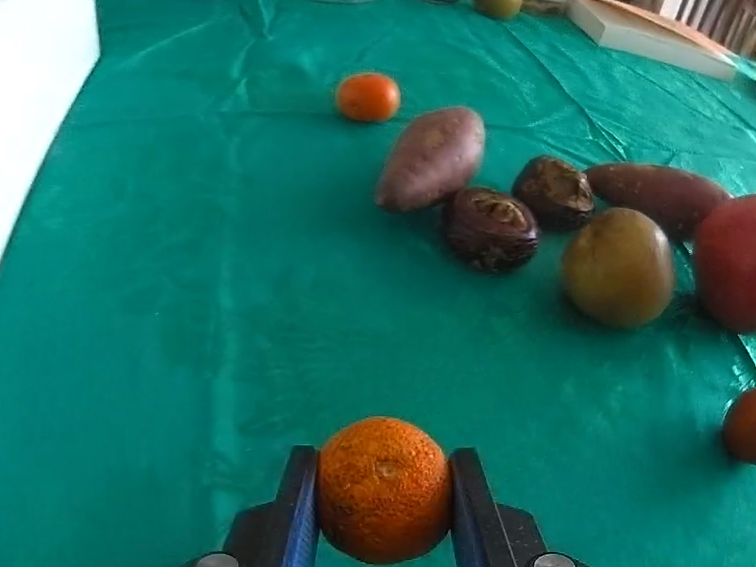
Is the 6 cm opening of the gripper wide enough for the small orange tangerine? Yes or no? -> Yes
Please state whether the small orange tangerine is down or up from the flat box at (653, 36) in the image frame. -> Down
is the flat box at (653, 36) left or right of the small orange tangerine in this picture? -> Right
